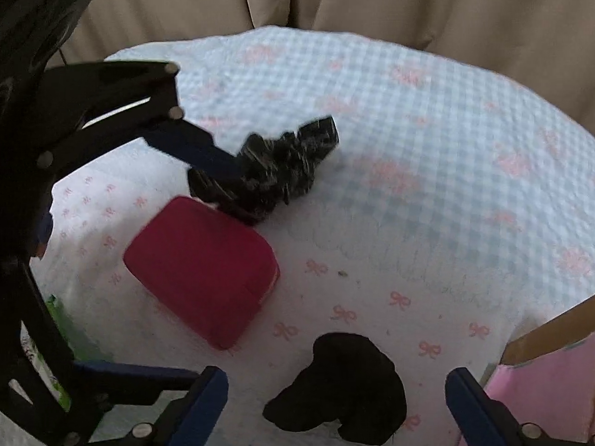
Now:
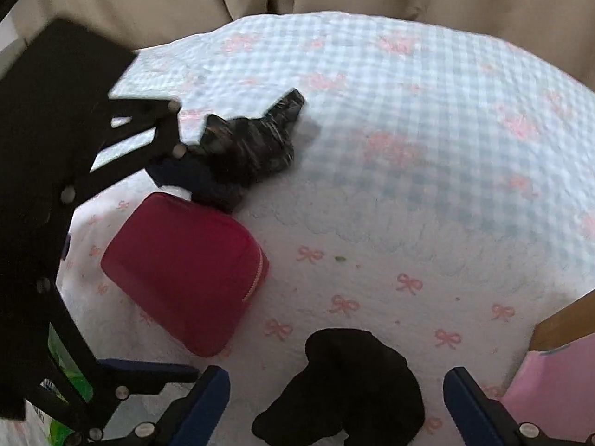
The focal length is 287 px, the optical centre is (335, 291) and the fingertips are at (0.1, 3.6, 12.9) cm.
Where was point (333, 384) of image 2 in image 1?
[334, 380]
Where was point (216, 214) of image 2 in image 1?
[237, 223]
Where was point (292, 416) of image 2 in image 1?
[296, 411]
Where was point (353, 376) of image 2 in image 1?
[351, 374]
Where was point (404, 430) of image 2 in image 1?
[391, 425]
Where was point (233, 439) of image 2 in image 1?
[238, 425]
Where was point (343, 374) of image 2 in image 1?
[342, 371]
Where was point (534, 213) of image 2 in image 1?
[516, 246]
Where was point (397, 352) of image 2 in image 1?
[387, 357]
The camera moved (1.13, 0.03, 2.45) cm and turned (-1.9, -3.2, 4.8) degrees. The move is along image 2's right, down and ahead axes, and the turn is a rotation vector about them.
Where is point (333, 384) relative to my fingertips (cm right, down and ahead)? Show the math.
In image 1: (334, 380)
Lens distortion: small
With the camera's turn undone = (334, 380) rotated by (1.9, 3.2, -4.8) degrees = (357, 369)
Parallax in x = 357 - 333 = 24 px
Pixels from centre = 357 - 335 = 22 px
Depth = (focal length × move right - pixels from centre × move ahead) / parallax = (287 × 1.13 - 22 × 2.45) / 24 = (324.31 - 53.9) / 24 = 270.41 / 24 = 11.3 cm
Right of the camera ≈ -0.1 cm
Down from the camera ≈ 3.8 cm
From the fingertips = (right, down, depth) - fingertips = (-0.1, 3.8, 11.3) - (0.1, 3.6, 12.9) = (-0.2, 0.2, -1.6) cm
Is that point where the fingertips would close? yes
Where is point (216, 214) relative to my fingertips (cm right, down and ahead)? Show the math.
In image 1: (237, 223)
Lens distortion: too large to triangulate
Depth ≈ 13.9 cm
Right of the camera ≈ -6.3 cm
Down from the camera ≈ -4.1 cm
From the fingertips = (right, down, depth) - fingertips = (-6.3, -4.1, 13.9) - (0.1, 3.6, 12.9) = (-6.4, -7.7, 1.0) cm
Is that point where the fingertips would close? no
